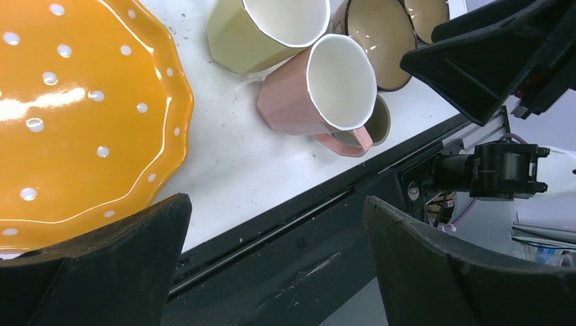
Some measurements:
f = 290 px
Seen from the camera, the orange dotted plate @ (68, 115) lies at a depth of 20.2 cm.
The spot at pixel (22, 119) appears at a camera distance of 18.7 cm.
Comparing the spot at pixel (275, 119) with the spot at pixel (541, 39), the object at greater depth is the spot at pixel (275, 119).
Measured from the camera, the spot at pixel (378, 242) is 12.6 cm away.
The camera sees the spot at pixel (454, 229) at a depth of 53.9 cm.
